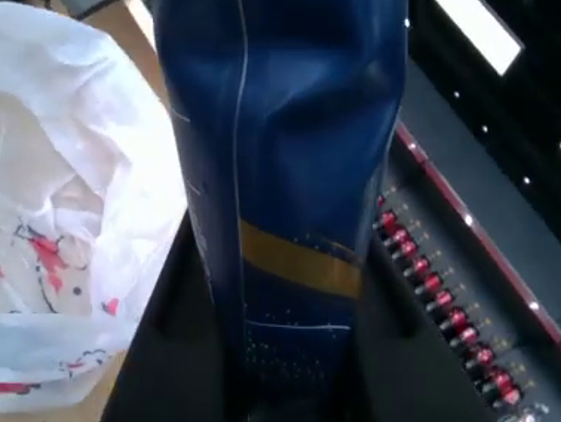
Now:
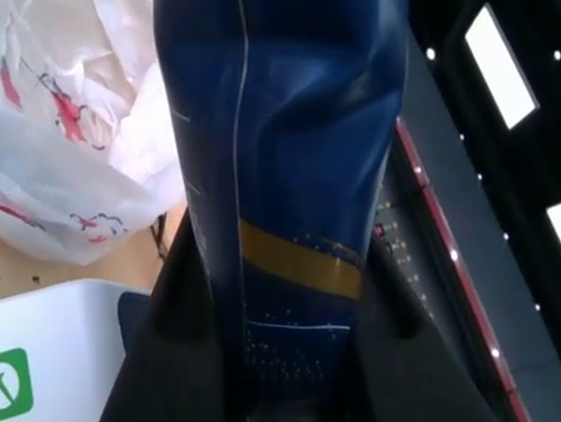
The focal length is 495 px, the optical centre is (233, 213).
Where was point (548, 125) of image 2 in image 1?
[537, 62]
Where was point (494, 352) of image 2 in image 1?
[533, 305]
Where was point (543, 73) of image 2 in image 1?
[519, 13]
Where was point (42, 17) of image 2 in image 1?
[7, 174]
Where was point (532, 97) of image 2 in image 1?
[515, 39]
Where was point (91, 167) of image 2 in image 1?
[67, 322]
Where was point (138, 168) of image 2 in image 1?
[116, 285]
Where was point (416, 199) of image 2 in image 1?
[420, 176]
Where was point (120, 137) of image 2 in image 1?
[97, 256]
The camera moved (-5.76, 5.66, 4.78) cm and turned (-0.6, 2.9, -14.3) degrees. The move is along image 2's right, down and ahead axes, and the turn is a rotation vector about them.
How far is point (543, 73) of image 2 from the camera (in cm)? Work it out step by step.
Same point in image 1: (519, 13)
Lens distortion: small
Corrected for the turn = (519, 13) rotated by (0.6, -2.9, 14.3) degrees = (527, 85)
Parallax in x = 527 - 543 = -16 px
Pixels from centre = 527 - 233 = 294 px
Depth = (focal length * move right - pixels from centre * move ahead) / parallax = (495 * (-5.76) - 294 * 4.78) / (-16) = (-2851.2 - 1405.32) / (-16) = -4256.52 / (-16) = 266.0 cm
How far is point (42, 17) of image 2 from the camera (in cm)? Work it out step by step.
Same point in image 1: (7, 174)
Lens distortion: small
Corrected for the turn = (7, 174) rotated by (0.6, -2.9, 14.3) degrees = (-6, 109)
Parallax in y = 109 - 17 = 92 px
Pixels from centre = 109 - 213 = -104 px
Depth = (focal length * move down - pixels from centre * move ahead) / parallax = (495 * 5.66 - (-104) * 4.78) / 92 = (2801.7 - (-497.12)) / 92 = 3298.82 / 92 = 35.9 cm
